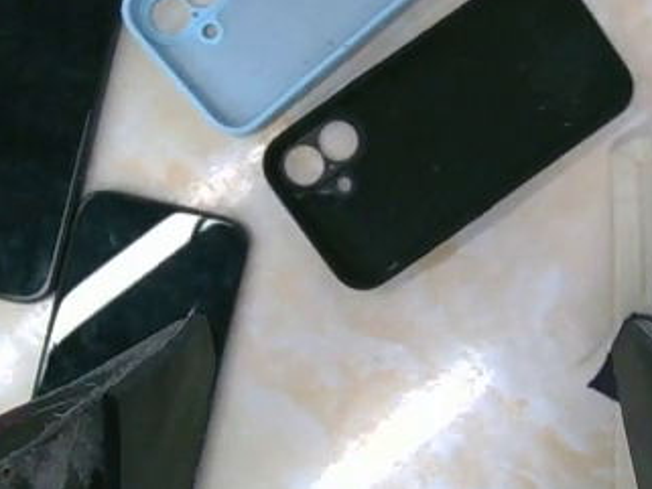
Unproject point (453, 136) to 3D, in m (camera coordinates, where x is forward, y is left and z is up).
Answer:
(0.333, -0.054, 0.046)

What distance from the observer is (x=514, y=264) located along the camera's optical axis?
33.9cm

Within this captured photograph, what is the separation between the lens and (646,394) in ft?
0.403

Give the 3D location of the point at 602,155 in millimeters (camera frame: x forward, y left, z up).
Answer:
(333, -120, 39)

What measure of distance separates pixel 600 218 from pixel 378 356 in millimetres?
113

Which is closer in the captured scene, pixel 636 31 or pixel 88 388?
pixel 88 388

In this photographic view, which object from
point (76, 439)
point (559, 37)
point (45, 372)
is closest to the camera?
point (76, 439)

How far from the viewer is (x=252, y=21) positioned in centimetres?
33.4

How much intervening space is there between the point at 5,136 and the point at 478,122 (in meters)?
0.193

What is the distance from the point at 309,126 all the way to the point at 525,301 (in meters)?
0.119

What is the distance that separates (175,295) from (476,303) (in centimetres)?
12.7

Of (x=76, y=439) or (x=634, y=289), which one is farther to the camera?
(x=634, y=289)

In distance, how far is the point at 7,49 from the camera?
1.106 feet

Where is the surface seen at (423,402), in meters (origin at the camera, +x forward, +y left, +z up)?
(0.345, -0.043, -0.069)

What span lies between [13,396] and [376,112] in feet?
0.635

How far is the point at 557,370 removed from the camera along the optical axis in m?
0.341

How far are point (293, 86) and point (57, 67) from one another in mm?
95

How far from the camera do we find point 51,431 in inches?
3.86

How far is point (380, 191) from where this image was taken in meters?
0.336

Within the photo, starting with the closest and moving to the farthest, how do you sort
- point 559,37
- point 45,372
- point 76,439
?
point 76,439, point 559,37, point 45,372

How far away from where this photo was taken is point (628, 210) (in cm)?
32.8

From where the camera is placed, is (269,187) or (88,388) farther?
(269,187)

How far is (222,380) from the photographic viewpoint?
13.72 inches
